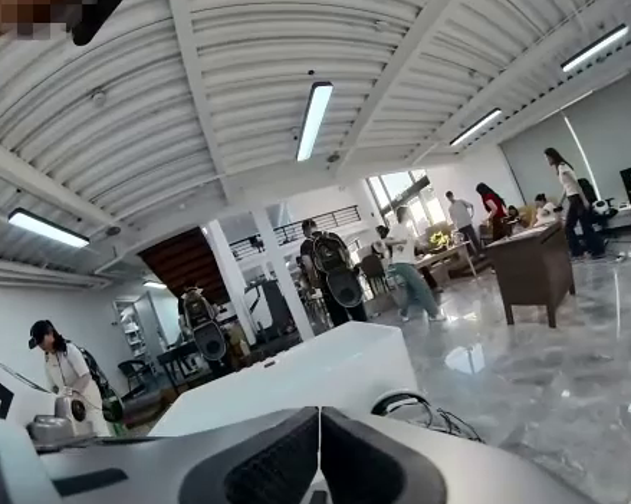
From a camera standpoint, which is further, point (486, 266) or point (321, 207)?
point (321, 207)

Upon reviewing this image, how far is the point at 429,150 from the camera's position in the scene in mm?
4009

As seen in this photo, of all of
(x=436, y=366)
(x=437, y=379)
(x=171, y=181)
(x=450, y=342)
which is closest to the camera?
(x=437, y=379)

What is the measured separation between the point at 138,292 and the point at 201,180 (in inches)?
118.59

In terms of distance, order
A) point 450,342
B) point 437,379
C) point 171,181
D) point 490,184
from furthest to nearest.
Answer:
point 490,184 → point 171,181 → point 450,342 → point 437,379

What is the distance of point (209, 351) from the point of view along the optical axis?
2.119 metres

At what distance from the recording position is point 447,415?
66.1cm

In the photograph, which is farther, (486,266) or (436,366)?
(486,266)

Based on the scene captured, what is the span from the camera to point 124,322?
3522 mm

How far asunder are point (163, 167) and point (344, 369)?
114.29 inches

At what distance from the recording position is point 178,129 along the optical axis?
77.97 inches

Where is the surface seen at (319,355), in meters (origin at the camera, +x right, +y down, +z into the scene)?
(0.025, 0.621, 1.209)

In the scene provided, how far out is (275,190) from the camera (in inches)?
151.24

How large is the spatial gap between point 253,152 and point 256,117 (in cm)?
64.7

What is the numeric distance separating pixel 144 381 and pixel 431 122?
23.912 ft

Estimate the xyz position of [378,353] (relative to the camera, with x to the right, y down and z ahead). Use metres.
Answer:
(0.319, 0.500, 0.975)

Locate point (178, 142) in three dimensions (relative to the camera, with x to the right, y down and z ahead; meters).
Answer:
(-1.462, -1.249, 2.138)

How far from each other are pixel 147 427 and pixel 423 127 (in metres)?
6.613

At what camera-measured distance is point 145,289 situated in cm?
399.4

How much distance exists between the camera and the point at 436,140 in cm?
379.7

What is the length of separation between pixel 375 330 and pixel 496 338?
3.961 feet

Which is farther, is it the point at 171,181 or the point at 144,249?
the point at 144,249

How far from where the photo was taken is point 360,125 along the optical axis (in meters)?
2.913
